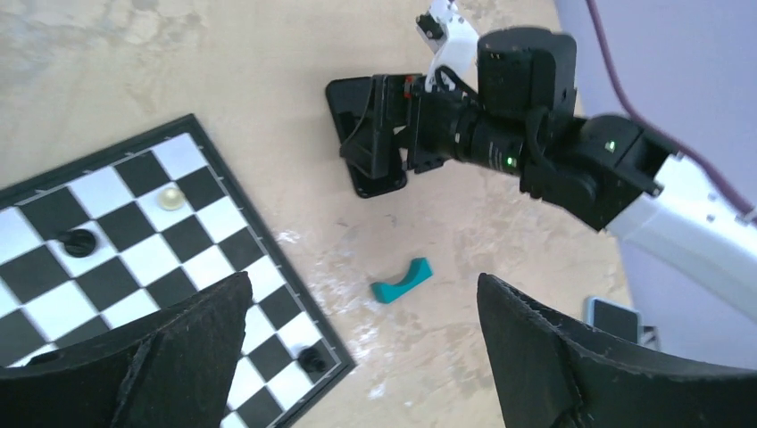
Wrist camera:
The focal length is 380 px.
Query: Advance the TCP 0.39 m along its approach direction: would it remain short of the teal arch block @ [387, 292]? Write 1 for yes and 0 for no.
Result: 0
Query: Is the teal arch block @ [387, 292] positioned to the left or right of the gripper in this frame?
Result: With the gripper as reference, the teal arch block @ [387, 292] sits to the right.
